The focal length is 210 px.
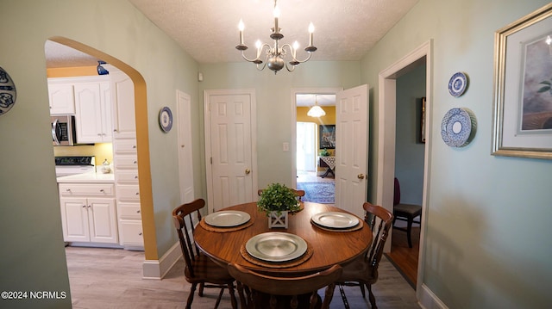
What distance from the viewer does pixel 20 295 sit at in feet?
3.40

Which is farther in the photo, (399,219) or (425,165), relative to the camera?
(399,219)

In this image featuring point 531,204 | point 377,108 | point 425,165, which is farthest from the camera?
point 377,108

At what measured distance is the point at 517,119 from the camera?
1.02 metres

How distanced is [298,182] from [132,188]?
16.4 ft

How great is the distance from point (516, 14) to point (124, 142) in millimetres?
3355

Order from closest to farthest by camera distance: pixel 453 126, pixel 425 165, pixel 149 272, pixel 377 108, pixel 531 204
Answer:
pixel 531 204 < pixel 453 126 < pixel 425 165 < pixel 149 272 < pixel 377 108

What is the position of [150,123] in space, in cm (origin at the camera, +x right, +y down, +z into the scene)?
(-122, -30, 203)

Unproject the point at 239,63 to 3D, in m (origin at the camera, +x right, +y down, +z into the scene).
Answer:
(-0.55, -1.36, 3.11)

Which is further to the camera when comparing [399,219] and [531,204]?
[399,219]

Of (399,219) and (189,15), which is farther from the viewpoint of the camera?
(399,219)

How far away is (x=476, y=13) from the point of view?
1234mm

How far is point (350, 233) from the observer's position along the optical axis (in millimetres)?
1400

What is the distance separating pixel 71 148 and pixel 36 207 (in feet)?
9.05

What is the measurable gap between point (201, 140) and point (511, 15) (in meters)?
3.23

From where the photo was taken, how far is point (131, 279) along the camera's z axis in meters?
2.13

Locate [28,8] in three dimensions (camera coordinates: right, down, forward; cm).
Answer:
(-125, -74, 105)

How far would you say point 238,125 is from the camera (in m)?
3.19

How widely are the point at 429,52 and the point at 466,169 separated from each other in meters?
0.94

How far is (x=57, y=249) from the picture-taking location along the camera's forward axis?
3.88ft

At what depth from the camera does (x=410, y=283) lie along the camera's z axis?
2004mm

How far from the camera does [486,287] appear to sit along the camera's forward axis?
4.02 feet

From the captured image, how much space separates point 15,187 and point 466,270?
2587 millimetres
